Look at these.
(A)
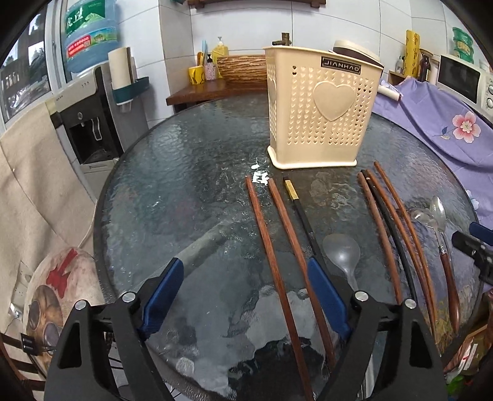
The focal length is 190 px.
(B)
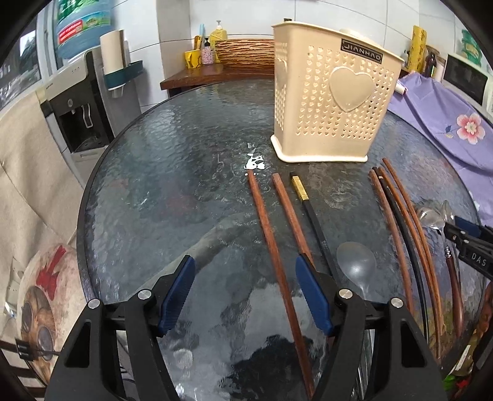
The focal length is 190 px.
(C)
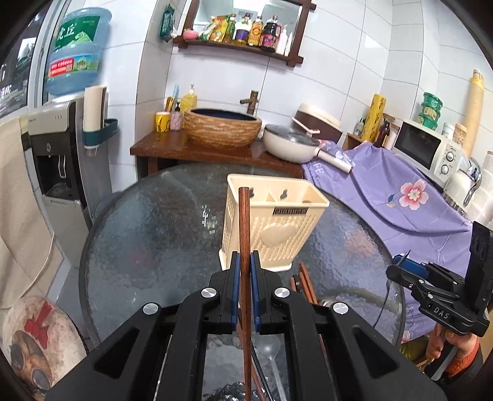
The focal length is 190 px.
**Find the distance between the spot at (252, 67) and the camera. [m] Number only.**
0.909

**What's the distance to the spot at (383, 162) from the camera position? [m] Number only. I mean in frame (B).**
0.226

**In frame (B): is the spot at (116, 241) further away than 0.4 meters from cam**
No

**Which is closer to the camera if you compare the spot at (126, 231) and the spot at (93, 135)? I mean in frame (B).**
spot at (126, 231)

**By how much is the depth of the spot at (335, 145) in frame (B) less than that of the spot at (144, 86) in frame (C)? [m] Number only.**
0.447

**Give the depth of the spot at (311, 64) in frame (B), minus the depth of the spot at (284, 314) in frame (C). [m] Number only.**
0.060

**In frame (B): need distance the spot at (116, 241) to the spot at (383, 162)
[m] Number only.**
0.354

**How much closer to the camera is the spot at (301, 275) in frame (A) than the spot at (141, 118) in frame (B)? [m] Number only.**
0.187

